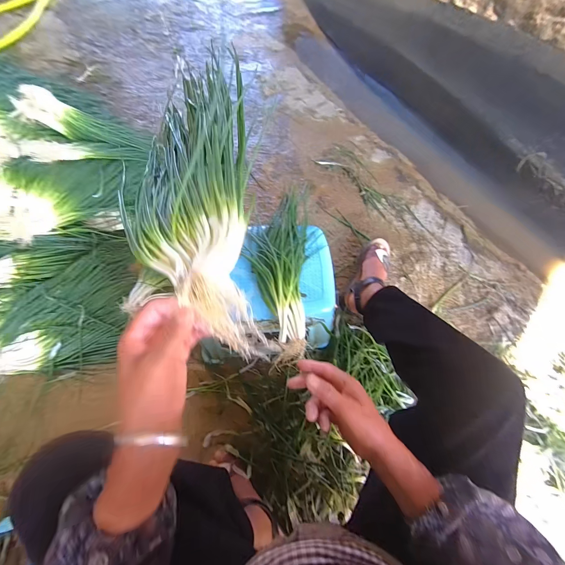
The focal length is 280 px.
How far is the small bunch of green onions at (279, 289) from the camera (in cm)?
56.8
